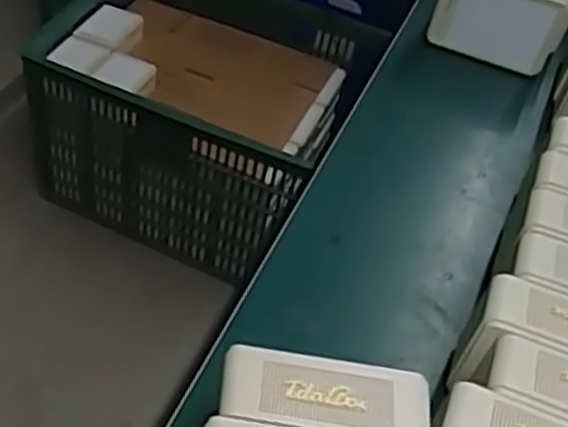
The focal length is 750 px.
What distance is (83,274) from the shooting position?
1754 mm

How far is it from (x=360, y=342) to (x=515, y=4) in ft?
1.602

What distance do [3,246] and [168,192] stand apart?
0.516 metres

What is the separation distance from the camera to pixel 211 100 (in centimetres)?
166.1

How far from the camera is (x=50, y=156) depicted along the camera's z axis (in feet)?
5.302

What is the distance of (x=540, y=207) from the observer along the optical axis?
0.665m

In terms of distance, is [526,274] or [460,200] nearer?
[526,274]

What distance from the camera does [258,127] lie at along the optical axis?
1718 millimetres

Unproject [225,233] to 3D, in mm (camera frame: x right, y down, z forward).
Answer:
(-126, 41, 1581)

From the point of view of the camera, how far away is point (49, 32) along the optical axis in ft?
5.139

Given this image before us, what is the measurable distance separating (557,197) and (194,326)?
1.127m

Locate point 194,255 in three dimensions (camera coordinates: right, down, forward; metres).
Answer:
(-0.198, 0.091, 1.641)

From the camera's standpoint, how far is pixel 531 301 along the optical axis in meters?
0.593

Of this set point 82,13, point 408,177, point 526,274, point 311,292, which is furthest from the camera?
point 82,13

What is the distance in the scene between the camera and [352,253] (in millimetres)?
737

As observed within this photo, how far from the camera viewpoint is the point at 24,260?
5.757 feet

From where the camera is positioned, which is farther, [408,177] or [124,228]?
[124,228]

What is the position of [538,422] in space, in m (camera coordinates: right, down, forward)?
(0.163, 0.136, 0.526)

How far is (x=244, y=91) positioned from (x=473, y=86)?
0.832m

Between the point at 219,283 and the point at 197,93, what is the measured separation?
16.79 inches

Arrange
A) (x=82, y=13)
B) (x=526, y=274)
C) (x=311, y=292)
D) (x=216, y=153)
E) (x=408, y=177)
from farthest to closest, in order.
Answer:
(x=82, y=13) → (x=216, y=153) → (x=408, y=177) → (x=311, y=292) → (x=526, y=274)

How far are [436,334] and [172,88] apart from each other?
113.6 cm

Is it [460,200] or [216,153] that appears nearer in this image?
[460,200]
